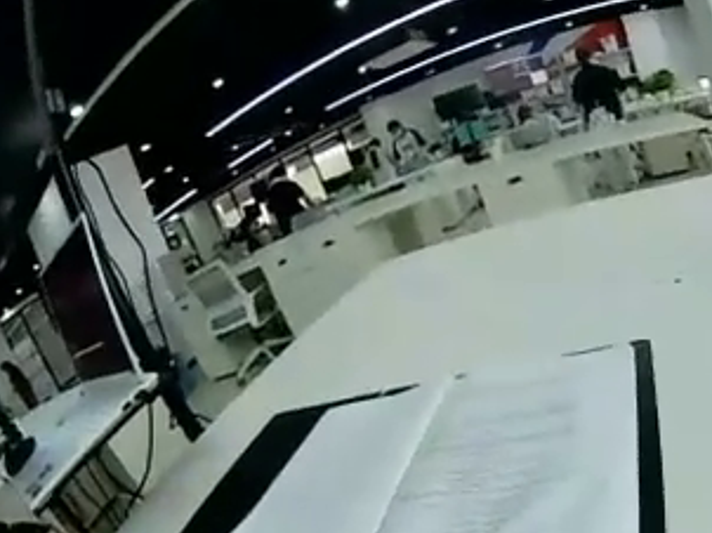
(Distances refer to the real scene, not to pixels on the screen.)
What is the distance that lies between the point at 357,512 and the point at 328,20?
5095 mm

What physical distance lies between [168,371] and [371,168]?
18.637 feet

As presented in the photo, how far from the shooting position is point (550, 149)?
107.51 inches

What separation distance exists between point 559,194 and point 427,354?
78.32 inches

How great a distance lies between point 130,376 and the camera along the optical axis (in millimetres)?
648

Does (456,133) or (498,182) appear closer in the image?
(498,182)

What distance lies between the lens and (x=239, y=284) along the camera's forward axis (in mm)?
3344

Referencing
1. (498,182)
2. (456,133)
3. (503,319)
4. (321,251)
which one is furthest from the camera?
(456,133)

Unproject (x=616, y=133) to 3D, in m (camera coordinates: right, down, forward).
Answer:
(1.395, -0.816, 2.478)

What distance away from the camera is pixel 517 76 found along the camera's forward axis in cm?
486.6

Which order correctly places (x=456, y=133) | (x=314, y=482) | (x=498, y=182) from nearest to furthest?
(x=314, y=482)
(x=498, y=182)
(x=456, y=133)

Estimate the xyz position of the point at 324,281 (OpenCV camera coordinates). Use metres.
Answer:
(-0.189, 0.086, 2.956)

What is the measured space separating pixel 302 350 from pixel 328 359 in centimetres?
13.6

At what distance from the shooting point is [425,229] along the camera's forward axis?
3650 millimetres

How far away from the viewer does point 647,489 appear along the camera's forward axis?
24.5 centimetres

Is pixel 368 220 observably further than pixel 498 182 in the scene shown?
Yes

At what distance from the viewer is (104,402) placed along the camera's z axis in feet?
2.179

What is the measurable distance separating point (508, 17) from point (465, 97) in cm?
146.9

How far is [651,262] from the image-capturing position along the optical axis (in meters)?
0.576

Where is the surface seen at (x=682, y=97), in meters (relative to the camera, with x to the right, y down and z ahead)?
(3.084, -1.901, 4.072)

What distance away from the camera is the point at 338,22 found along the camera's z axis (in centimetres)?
476.3

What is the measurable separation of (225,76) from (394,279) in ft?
14.902

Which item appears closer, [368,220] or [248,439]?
[248,439]
